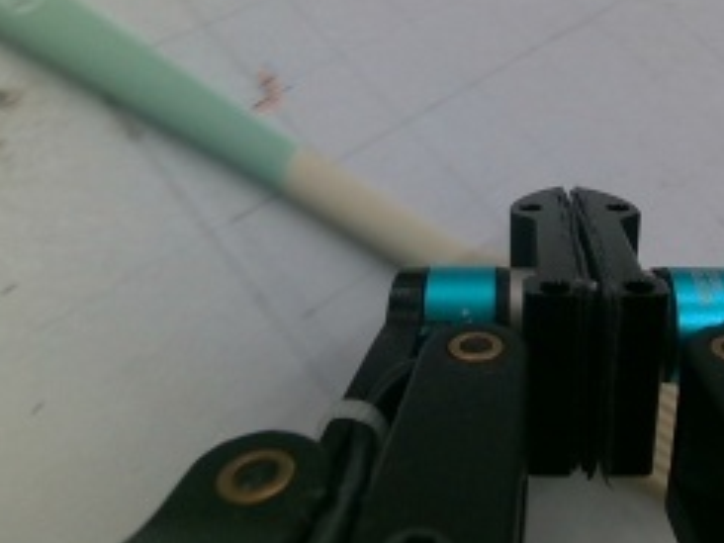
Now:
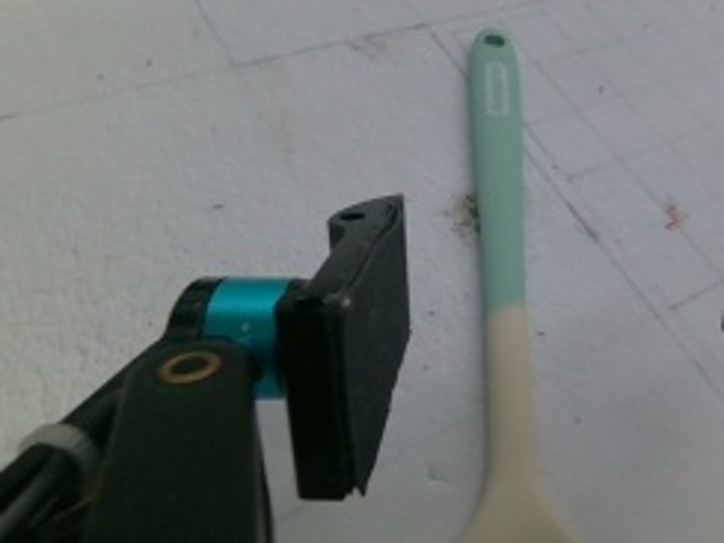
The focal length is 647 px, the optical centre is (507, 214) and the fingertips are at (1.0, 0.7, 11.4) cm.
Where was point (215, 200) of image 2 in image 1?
out of view
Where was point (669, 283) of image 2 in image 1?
[238, 184]
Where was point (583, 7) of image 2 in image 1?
out of view
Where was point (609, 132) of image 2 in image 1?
out of view
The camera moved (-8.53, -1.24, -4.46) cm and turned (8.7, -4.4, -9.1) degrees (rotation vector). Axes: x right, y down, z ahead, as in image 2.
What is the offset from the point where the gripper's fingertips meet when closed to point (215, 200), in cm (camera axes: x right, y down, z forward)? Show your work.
Match in image 1: out of view, so can't triangulate
Estimated depth ≈ 16.2 cm
Right of the camera = (x - centre x) * depth / focal length = (215 - 507) * 16.2 / 647 = -7.3 cm
Down from the camera = (y - centre y) * depth / focal length = (200 - 214) * 16.2 / 647 = -0.4 cm
Offset = (right, down, depth) - fingertips = (-7.3, -0.4, 16.2) - (1.0, 0.7, 11.4) = (-8.3, -1.1, 4.8) cm
Is that point where the fingertips would close? no
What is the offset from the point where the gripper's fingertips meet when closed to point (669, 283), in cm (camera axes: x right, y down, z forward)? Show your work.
Match in image 1: (238, 184)
Lens distortion: small
With the camera's turn undone = (238, 184) rotated by (-8.7, 4.4, 9.1) degrees = (295, 244)
Disparity in x = 295 - 669 = -374 px
Pixels from centre = 295 - 507 = -212 px
Depth = (focal length * move right - pixels from centre * move ahead) / disparity = (647 * (-8.53) - (-212) * (-4.46)) / (-374) = (-5518.91 - 945.52) / (-374) = -6464.43 / (-374) = 17.3 cm
Right of the camera = (x - centre x) * depth / focal length = (669 - 507) * 17.3 / 647 = 4.3 cm
Down from the camera = (y - centre y) * depth / focal length = (283 - 214) * 17.3 / 647 = 1.8 cm
Offset = (right, down, depth) - fingertips = (4.3, 1.8, 17.3) - (1.0, 0.7, 11.4) = (3.3, 1.1, 5.9) cm
Is that point where the fingertips would close? no
